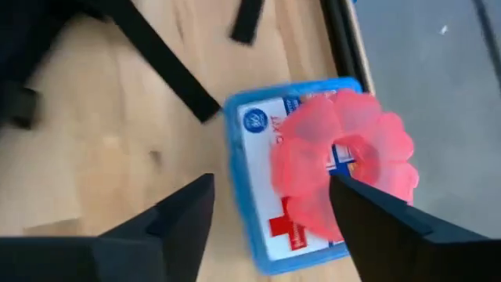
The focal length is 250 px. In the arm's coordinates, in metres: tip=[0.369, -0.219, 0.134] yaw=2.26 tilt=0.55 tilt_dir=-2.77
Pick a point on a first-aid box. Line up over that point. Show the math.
First-aid box: pixel (296, 250)
Where the gripper would land: (240, 183)
Gap right in the picture ≈ 0.041 m
Gap up in the picture ≈ -0.049 m
Picture right, in the arm's axes = (cos(yaw), sin(yaw)) = (cos(2.26), sin(2.26)) = (-0.636, 0.772)
Picture up, in the arm's axes = (-sin(yaw), cos(yaw)) = (-0.772, -0.636)
Move = gap right · picture right + gap up · picture up = 0.041 · (-0.636, 0.772) + (-0.049) · (-0.772, -0.636) = (0.012, 0.063) m
Goal = tip + move = (0.369, -0.219) + (0.012, 0.063) = (0.381, -0.156) m
Length of the move = √(0.012² + 0.063²) = 0.064 m
Already lined up (within 0.02 m)? 0.064 ≥ 0.02, so no
